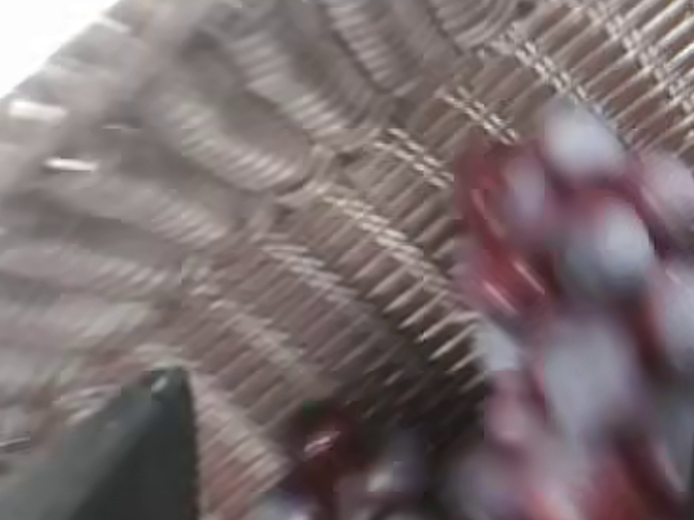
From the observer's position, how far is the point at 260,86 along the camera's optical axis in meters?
0.208

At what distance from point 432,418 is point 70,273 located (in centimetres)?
10.1

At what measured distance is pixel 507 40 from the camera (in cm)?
25.1

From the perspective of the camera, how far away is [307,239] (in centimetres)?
25.7

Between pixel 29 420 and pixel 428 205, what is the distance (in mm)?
120

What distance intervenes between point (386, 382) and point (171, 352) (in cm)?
5.9

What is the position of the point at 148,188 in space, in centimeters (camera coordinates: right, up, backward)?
(-4.5, 1.6, -21.5)

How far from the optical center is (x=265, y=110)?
0.708ft

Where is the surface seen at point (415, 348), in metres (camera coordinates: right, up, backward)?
(0.019, -0.024, -0.256)

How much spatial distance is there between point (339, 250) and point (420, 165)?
0.106 ft

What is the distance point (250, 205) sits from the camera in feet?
0.802

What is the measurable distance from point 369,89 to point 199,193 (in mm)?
50

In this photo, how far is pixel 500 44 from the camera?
0.251 metres

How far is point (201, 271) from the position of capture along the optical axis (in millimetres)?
258

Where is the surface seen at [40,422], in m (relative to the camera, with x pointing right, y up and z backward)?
(-0.081, -0.043, -0.261)

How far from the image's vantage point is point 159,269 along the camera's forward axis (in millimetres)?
244

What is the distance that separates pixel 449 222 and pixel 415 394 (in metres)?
0.048

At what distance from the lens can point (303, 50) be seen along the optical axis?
206mm
